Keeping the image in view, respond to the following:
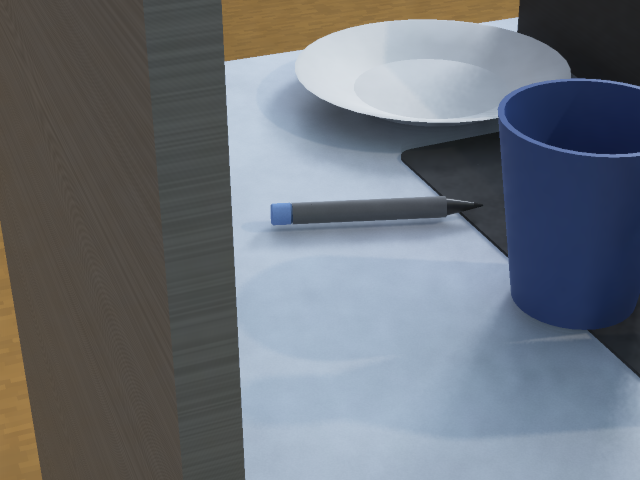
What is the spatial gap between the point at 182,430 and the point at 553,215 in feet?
0.774

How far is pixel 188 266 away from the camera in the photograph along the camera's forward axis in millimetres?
328

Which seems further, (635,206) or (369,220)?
(369,220)

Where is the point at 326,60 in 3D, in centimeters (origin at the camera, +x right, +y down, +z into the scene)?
(0.5, -12.6, 82.6)

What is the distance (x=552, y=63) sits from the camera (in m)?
0.809

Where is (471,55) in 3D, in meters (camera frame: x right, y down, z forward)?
(0.109, -0.133, 0.850)

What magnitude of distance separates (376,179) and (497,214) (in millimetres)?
81

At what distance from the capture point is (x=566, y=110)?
0.579 metres

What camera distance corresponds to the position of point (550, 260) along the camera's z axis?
54.2cm

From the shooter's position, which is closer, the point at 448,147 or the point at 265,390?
the point at 265,390

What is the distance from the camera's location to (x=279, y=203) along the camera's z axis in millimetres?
647

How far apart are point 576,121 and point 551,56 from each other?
248mm

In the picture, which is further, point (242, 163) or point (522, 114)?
point (242, 163)

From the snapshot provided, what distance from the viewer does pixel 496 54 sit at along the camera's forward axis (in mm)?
844

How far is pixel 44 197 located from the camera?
1.869 feet

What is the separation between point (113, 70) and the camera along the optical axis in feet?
1.116

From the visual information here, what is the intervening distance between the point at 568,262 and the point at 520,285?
3.6 cm

